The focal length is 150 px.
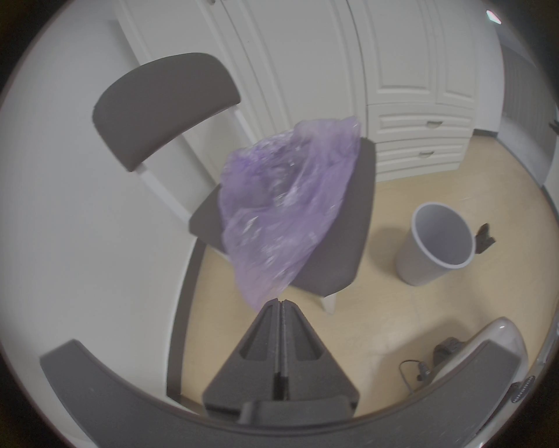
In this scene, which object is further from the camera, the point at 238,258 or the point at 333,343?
the point at 333,343

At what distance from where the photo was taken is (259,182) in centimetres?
25.1

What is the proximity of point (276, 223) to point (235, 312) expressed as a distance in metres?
0.603

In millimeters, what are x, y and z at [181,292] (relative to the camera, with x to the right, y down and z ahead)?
(-486, 340, 634)

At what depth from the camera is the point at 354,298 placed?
48.6 centimetres

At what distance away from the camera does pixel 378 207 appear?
0.680 meters

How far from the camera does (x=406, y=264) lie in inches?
15.82

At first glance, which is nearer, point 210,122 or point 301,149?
point 301,149

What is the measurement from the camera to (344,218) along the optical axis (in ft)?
0.648

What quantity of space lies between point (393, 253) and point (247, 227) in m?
0.635

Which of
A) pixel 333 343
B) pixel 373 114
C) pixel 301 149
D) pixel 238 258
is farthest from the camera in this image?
pixel 373 114

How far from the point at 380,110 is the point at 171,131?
0.748 meters

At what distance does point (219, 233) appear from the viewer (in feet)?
0.876

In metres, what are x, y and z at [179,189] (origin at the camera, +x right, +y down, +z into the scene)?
(-0.580, -0.204, 0.766)

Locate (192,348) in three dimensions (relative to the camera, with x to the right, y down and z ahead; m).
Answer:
(-0.403, 0.579, 0.517)

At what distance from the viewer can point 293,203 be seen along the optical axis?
0.196m

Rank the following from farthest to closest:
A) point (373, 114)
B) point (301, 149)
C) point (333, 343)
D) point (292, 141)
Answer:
point (373, 114)
point (333, 343)
point (292, 141)
point (301, 149)

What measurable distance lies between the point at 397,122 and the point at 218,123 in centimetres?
79.1

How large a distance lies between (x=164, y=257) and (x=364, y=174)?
0.826m

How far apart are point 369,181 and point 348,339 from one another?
50.7 centimetres

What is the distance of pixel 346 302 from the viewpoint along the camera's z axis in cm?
48.9

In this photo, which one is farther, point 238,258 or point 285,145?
point 285,145

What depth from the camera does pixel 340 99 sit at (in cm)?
45.9
